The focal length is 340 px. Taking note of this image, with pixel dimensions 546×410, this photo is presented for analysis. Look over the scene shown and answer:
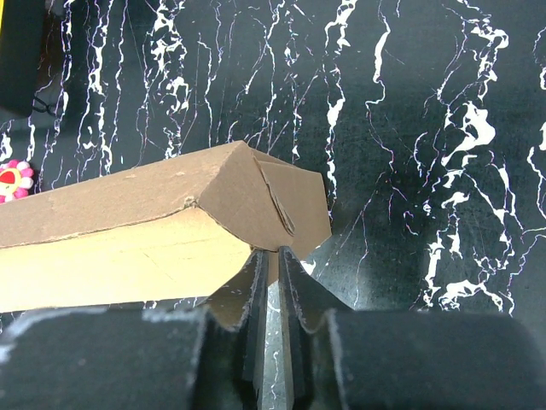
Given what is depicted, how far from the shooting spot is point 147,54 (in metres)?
0.405

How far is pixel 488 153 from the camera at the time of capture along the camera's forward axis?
0.921 feet

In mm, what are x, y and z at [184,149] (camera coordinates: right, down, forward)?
(-105, -68, 382)

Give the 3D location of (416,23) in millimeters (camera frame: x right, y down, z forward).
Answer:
(129, -170, 303)

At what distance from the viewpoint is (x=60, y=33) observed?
456mm

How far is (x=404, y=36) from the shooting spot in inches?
12.07

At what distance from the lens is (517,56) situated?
27.6cm

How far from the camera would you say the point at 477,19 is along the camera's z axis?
0.942ft

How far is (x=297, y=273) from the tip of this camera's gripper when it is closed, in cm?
4.4

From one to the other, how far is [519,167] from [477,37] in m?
0.119

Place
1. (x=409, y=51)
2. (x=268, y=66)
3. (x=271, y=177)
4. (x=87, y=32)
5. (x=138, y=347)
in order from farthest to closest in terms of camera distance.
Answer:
(x=87, y=32), (x=268, y=66), (x=409, y=51), (x=271, y=177), (x=138, y=347)

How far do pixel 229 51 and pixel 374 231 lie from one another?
0.810ft

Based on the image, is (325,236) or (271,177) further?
(325,236)

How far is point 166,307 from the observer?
1.257 feet

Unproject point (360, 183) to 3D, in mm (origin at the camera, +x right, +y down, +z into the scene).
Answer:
(79, -24, 315)

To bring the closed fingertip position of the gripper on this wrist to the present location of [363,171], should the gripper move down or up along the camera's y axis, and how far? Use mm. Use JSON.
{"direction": "up", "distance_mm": 55}

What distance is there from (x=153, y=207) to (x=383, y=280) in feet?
0.779

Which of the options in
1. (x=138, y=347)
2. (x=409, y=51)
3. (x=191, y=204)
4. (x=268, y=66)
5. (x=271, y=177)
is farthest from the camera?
(x=268, y=66)

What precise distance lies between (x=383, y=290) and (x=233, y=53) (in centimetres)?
29.2

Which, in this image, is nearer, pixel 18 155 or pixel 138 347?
pixel 138 347

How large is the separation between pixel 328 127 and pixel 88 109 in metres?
0.321

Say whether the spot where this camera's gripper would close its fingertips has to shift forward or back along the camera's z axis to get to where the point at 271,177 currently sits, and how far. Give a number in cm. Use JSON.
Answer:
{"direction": "forward", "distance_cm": 2.2}

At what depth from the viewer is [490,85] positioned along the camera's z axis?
28.2cm

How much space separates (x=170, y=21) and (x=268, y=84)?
157 millimetres

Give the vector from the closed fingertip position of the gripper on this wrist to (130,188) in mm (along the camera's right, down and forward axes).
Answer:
(-68, -29, 9)

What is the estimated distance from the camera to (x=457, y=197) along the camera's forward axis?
0.943ft
